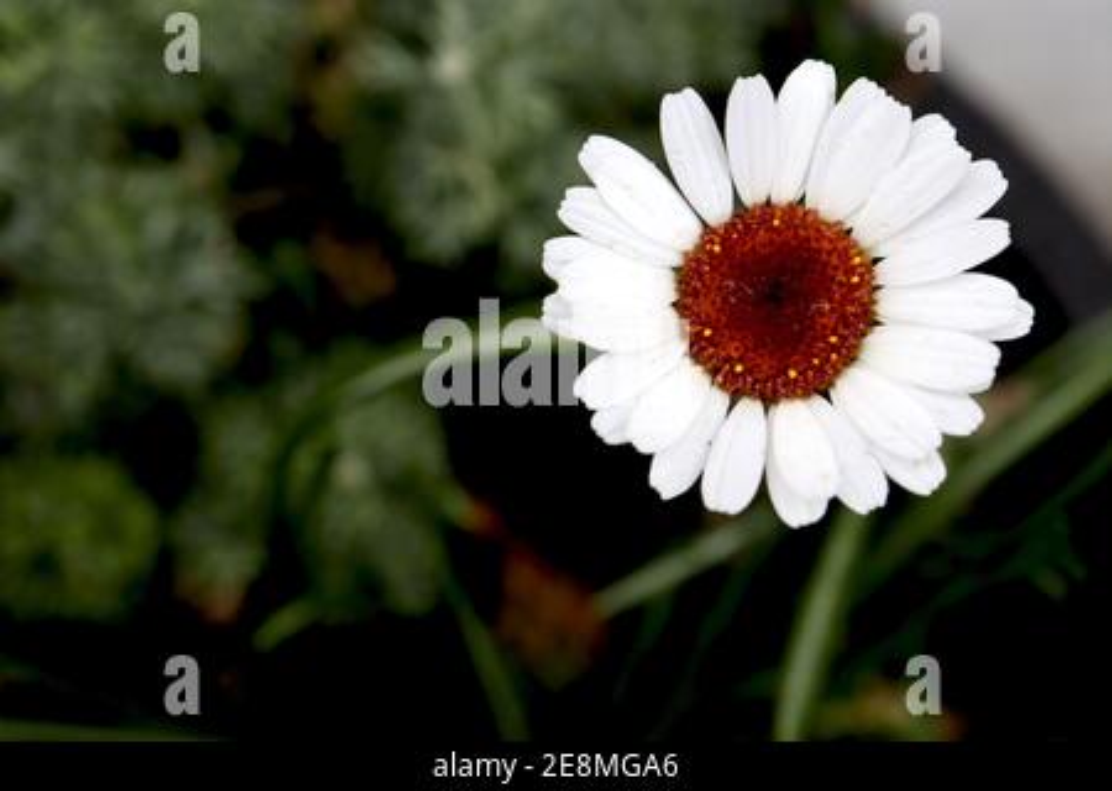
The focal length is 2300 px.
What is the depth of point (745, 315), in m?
0.203
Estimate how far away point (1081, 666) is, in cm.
29.4
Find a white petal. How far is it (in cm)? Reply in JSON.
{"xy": [930, 357], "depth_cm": 19.2}
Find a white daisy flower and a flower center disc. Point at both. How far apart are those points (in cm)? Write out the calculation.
White daisy flower: pixel (787, 295), depth ≈ 20.5 cm
Flower center disc: pixel (774, 302), depth ≈ 20.6 cm
Difference in the image plane ≈ 0.1 cm
Depth difference = 20.6 - 20.5 = 0.1 cm
Total distance = √(difference in the image plane² + depth difference²) = √(0.1² + 0.1²) = 0.1 cm
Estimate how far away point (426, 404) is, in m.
0.283
